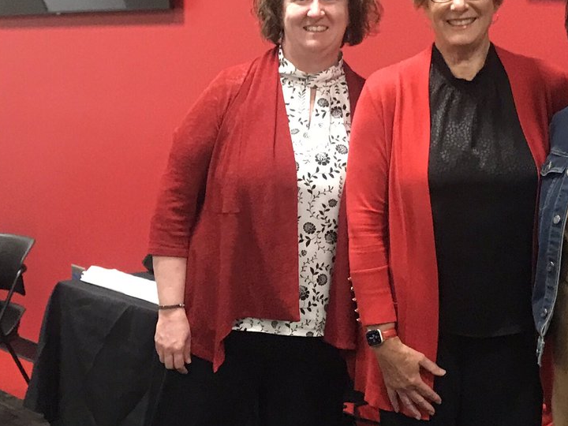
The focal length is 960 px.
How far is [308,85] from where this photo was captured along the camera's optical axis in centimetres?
201

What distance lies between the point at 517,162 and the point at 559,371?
0.39m

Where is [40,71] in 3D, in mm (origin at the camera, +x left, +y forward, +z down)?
(1133, 4556, -661)

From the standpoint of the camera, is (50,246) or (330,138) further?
(50,246)

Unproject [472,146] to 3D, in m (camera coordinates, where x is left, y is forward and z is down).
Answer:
(-0.34, 1.73, -0.12)

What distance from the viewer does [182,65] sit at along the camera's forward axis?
12.3ft

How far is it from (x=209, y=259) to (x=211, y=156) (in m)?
0.21

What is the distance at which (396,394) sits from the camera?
1.80 m

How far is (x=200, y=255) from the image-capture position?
6.65 ft

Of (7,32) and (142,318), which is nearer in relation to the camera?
(142,318)

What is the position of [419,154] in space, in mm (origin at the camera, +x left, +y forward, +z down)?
(-247, 1747, -107)

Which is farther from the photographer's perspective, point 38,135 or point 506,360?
point 38,135

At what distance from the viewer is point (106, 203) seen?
167 inches

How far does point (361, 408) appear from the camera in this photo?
2.83m

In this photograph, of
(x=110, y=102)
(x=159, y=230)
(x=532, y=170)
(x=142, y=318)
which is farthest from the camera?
(x=110, y=102)

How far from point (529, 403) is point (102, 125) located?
2.84 m

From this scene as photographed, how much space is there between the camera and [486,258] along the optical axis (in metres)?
1.72

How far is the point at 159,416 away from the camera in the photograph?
6.85 feet

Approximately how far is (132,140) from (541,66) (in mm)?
2473

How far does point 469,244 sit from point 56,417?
1845 mm

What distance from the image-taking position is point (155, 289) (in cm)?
290

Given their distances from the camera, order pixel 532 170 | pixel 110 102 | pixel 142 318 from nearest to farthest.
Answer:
pixel 532 170, pixel 142 318, pixel 110 102

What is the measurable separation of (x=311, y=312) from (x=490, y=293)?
1.28 feet
